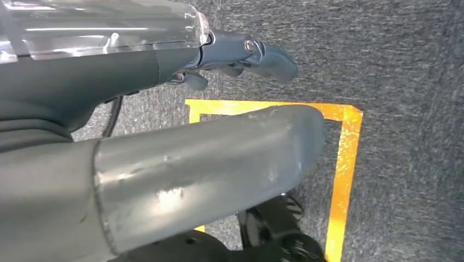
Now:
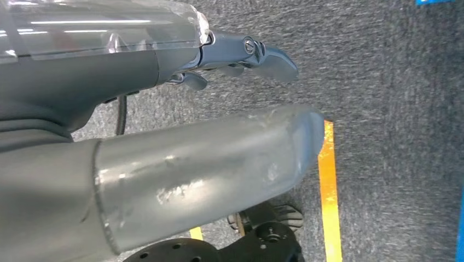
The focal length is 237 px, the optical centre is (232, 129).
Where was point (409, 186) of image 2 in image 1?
[432, 194]
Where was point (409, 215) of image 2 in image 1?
[425, 224]
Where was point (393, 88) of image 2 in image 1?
[440, 85]
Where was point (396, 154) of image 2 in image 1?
[426, 158]
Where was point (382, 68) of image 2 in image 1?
[433, 60]
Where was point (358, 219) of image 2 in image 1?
[368, 218]
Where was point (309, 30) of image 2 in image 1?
[360, 6]
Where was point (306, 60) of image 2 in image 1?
[349, 39]
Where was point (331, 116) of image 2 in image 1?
[363, 105]
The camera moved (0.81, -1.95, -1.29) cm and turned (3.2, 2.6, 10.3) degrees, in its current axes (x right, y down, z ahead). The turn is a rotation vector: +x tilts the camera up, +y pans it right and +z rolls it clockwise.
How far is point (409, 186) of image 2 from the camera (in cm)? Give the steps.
Same point in image 1: (432, 194)
Lens distortion: small
Corrected for the turn = (432, 194) rotated by (-3.2, -2.6, -10.3) degrees = (426, 170)
Disparity in x = 426 − 409 = 17 px
Pixels from centre = 426 − 232 = 194 px
Depth = (focal length × move right − pixels from centre × move ahead) ÷ disparity = (237 × 0.81 − 194 × (-1.29)) ÷ 17 = (191.97 − (-250.26)) ÷ 17 = 442.23 ÷ 17 = 26.0 cm
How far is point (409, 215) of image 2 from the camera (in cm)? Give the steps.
Same point in image 1: (425, 224)
Lens distortion: small
Corrected for the turn = (425, 224) rotated by (-3.2, -2.6, -10.3) degrees = (426, 201)
Disparity in x = 426 − 409 = 17 px
Pixels from centre = 426 − 232 = 194 px
Depth = (focal length × move right − pixels from centre × move ahead) ÷ disparity = (237 × 0.81 − 194 × (-1.29)) ÷ 17 = (191.97 − (-250.26)) ÷ 17 = 442.23 ÷ 17 = 26.0 cm
